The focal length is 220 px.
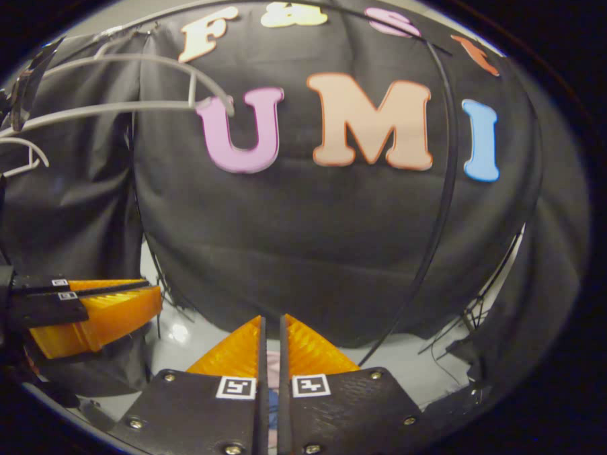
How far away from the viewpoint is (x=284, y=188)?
0.638m

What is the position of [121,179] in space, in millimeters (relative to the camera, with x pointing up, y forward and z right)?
(228, 601, -714)

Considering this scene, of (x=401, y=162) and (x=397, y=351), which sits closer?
(x=401, y=162)

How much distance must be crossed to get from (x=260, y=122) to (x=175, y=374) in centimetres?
65.1

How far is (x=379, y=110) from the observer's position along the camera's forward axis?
47.9 cm

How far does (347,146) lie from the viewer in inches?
21.64

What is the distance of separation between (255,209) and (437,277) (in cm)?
77.4

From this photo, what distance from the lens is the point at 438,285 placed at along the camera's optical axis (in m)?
0.753

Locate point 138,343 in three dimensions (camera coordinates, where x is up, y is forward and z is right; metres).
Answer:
(-0.633, 0.639, -0.752)

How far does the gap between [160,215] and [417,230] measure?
951 millimetres

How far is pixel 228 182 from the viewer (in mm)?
655

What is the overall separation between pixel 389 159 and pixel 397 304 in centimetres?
62.3

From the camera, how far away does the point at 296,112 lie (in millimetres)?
524

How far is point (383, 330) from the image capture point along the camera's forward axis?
33.92 inches

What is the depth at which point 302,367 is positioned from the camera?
0.078 meters

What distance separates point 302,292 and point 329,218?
13.53 inches

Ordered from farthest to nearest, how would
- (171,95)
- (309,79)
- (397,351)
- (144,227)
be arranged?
1. (397,351)
2. (144,227)
3. (171,95)
4. (309,79)

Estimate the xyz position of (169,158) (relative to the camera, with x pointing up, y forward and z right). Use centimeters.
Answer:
(30.2, 64.5, -48.8)

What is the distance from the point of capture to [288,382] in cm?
6.4

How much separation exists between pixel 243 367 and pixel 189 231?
78.0 cm

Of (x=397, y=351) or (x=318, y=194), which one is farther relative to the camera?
(x=397, y=351)

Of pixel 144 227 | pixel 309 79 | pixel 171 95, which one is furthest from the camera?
pixel 144 227
